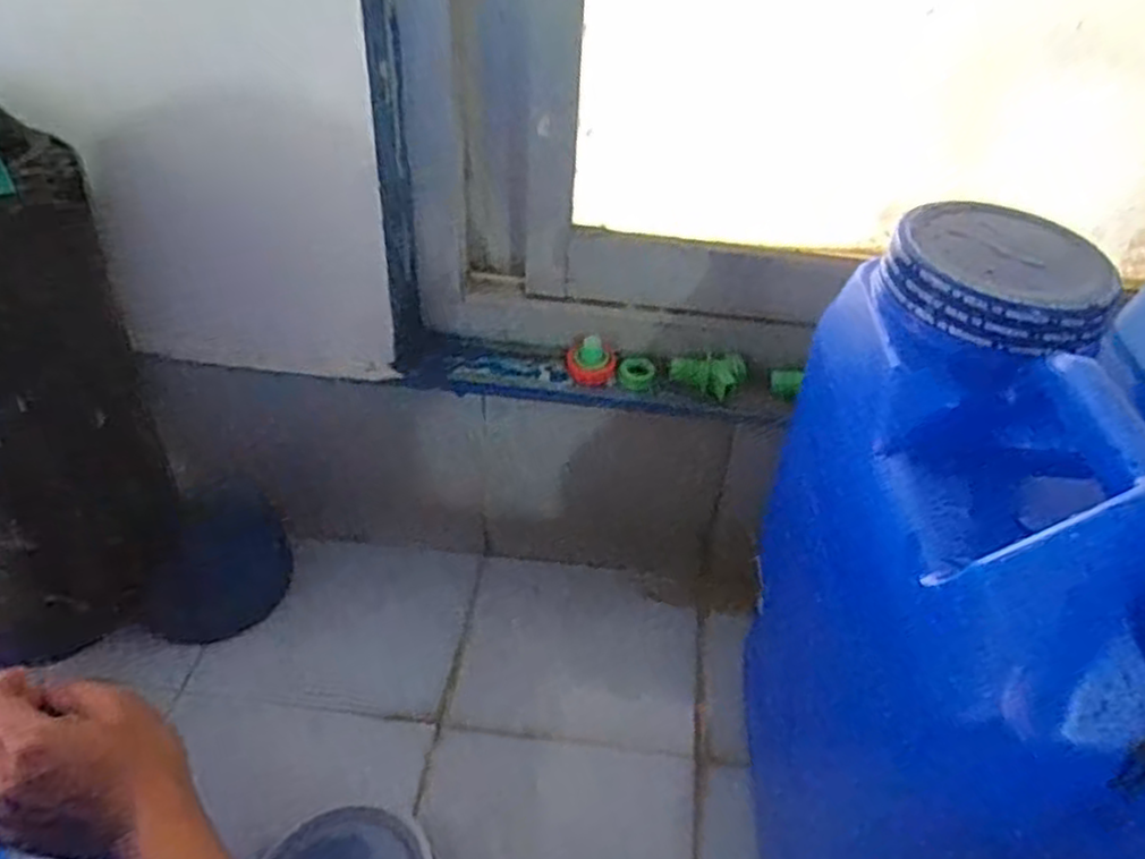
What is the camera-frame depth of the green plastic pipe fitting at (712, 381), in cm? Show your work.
Edge pixels: (667, 378), (747, 373)
True span across the view ≈ 6.6 cm
Apparent span = sqrt((747 - 667)^2 + (378 - 373)^2) = 80 px
Focal length ≈ 850 px
Distance from the camera = focal length * true span / apparent span = 850 * 6.6 / 80 = 70.1 cm
